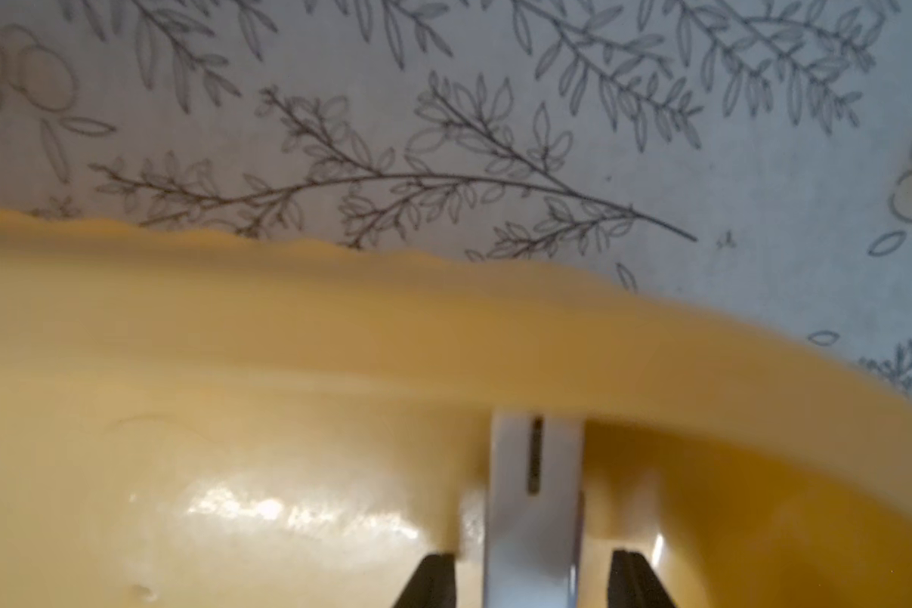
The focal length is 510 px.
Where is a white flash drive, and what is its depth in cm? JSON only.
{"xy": [532, 544], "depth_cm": 8.6}
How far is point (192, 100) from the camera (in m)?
0.084
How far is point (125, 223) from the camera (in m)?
0.089
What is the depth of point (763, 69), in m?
0.086
